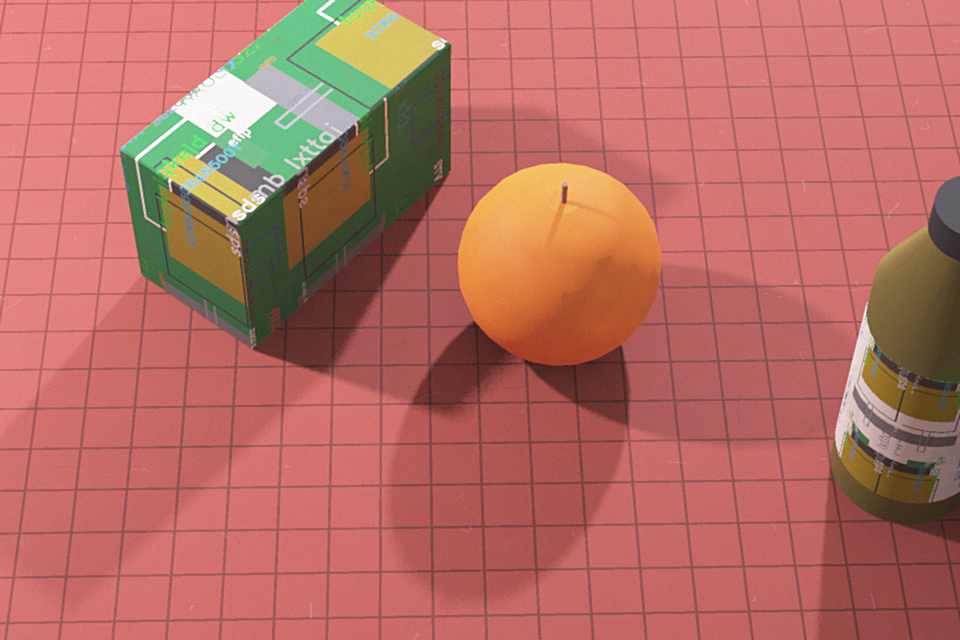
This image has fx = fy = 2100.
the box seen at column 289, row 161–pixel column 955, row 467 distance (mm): 285
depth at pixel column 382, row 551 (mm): 815
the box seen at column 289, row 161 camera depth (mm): 836
